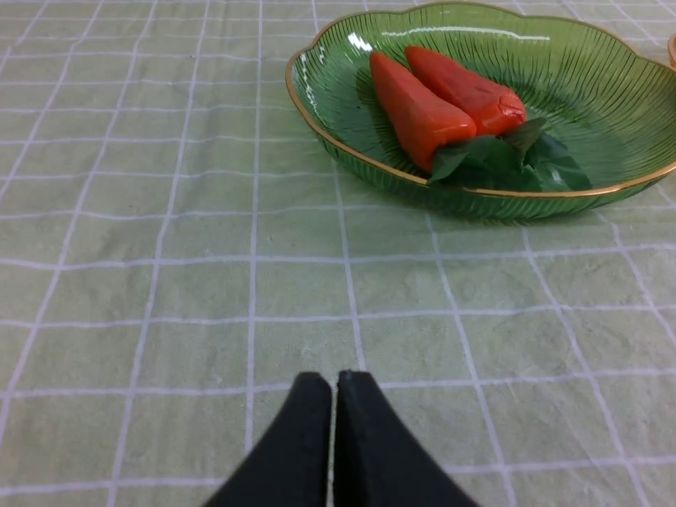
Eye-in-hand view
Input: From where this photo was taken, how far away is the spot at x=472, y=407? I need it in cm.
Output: 26.0 cm
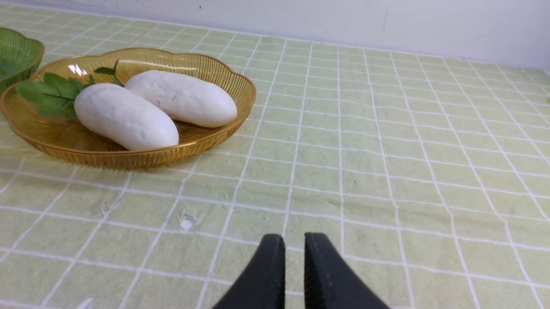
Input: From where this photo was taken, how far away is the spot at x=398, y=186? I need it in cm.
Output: 39.4 cm
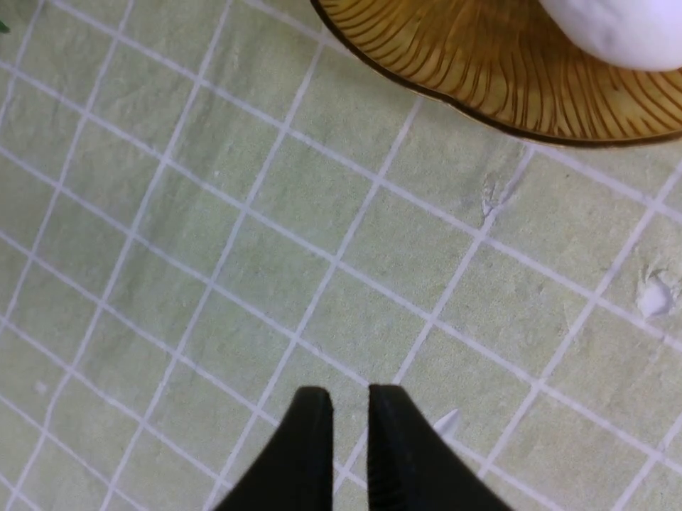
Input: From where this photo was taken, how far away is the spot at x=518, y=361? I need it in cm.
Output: 26.1 cm
